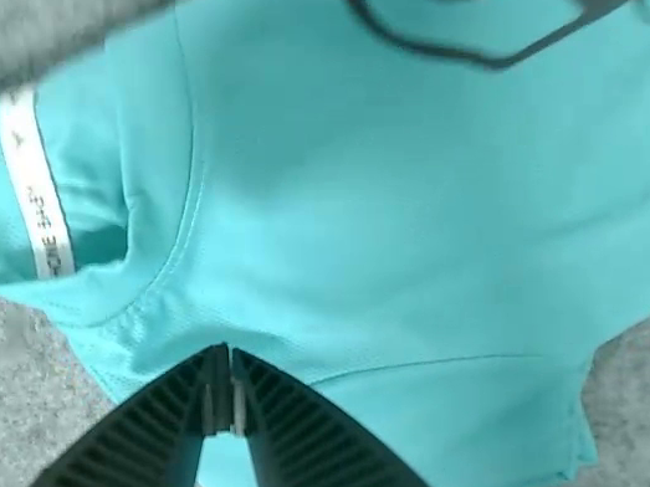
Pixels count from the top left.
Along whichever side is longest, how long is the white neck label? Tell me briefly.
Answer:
Estimated 0.051m.
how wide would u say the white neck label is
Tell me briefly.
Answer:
Around 0.011m, I'd say.
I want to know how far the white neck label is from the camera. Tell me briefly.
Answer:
Looks like 0.155m.
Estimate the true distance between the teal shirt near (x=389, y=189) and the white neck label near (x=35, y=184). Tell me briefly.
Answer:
Just about 0.098m.
